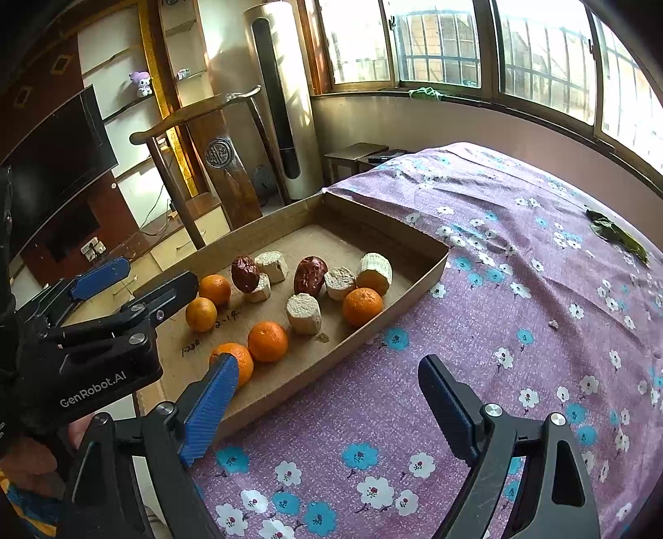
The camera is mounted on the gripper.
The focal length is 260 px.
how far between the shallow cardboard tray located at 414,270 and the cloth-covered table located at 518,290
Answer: approx 12.3 cm
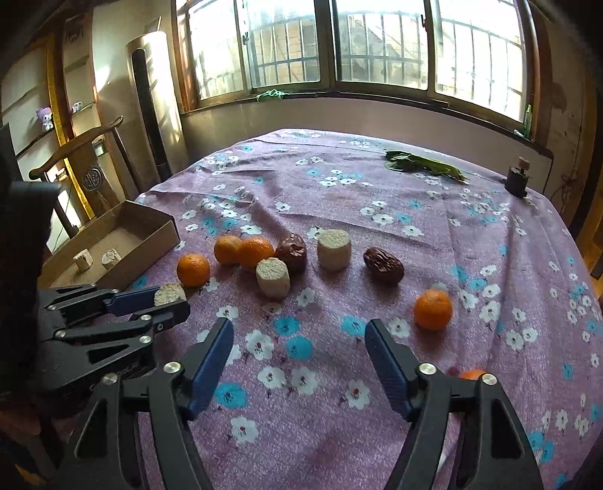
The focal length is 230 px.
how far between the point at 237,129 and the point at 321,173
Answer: approx 148.1 cm
